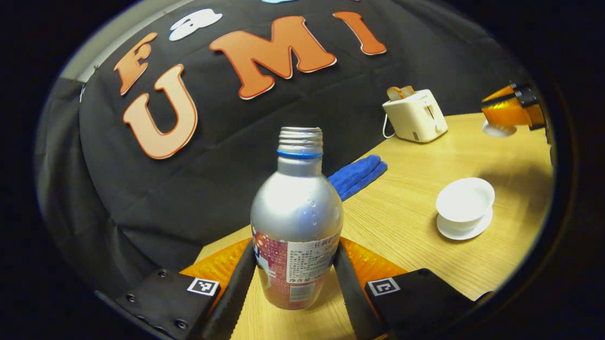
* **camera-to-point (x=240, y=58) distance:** 342 mm
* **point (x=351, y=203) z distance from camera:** 330 mm
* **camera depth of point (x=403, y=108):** 368 mm
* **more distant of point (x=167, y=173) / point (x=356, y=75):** point (x=356, y=75)
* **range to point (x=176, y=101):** 331 mm
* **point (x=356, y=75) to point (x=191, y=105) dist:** 491 mm
